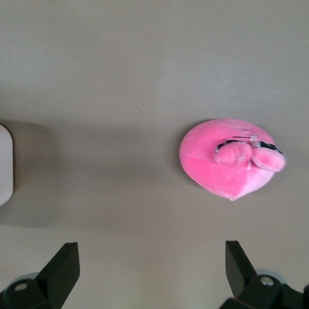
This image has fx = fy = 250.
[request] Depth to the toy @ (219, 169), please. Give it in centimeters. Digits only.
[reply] 42.2
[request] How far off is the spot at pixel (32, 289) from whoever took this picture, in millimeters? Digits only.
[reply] 105
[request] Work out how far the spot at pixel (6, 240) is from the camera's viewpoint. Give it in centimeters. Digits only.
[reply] 64.2
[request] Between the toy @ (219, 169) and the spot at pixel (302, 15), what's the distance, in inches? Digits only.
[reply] 14.4
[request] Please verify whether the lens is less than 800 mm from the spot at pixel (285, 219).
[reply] Yep.
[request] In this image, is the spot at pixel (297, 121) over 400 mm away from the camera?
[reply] Yep.
